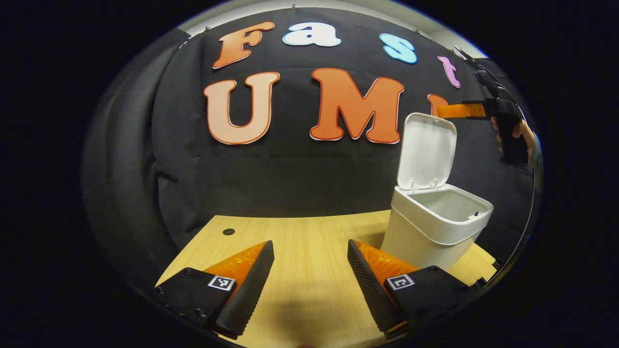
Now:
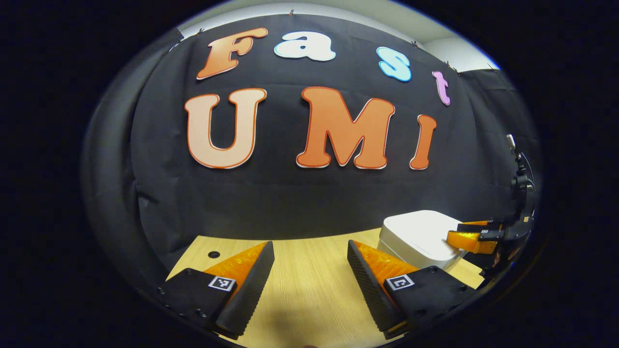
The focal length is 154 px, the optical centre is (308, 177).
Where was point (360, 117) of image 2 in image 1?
[369, 93]
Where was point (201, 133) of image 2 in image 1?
[220, 113]
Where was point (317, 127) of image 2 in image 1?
[329, 103]
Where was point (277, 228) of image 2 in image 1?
[293, 205]
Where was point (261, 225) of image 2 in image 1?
[277, 201]
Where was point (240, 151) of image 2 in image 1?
[257, 127]
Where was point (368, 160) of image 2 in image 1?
[380, 134]
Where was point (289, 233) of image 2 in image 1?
[305, 209]
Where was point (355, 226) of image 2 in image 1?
[371, 202]
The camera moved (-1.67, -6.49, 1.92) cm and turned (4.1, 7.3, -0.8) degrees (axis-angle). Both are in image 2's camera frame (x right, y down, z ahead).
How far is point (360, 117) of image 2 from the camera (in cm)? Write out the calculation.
Same point in image 1: (369, 93)
Lens distortion: too large to triangulate
Estimated depth: about 48.2 cm
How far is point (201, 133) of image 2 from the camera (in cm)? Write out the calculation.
Same point in image 1: (220, 113)
Lens distortion: too large to triangulate
Estimated depth: about 39.5 cm
